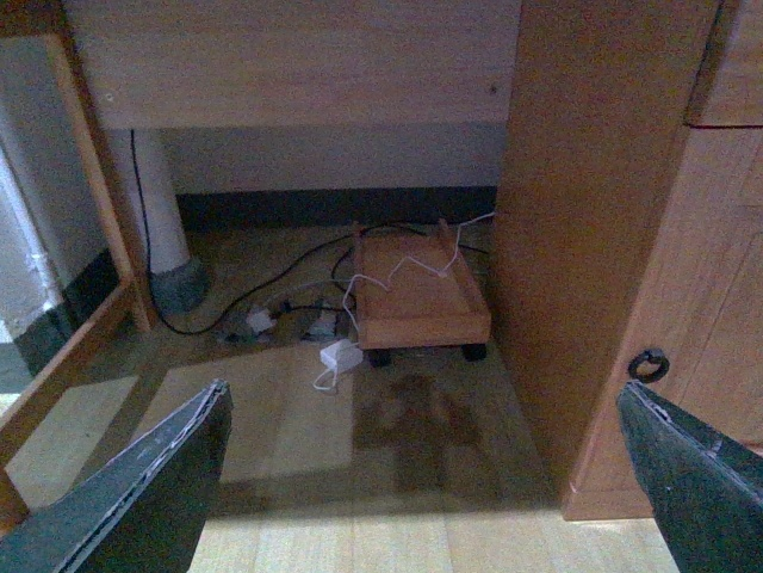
Given a maximum jaw aperture of 110 mm, is the white adapter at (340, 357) too wide to be grasped between the jaws? Return a boolean.
false
If the small wheeled wooden stand at (451, 299) had to go to where the white adapter at (340, 357) is, what would the move be in the camera's left/right, up/down and forward/back directions? Measure in millimetres. A rough figure will do.
236 mm left, 114 mm down and 118 mm back
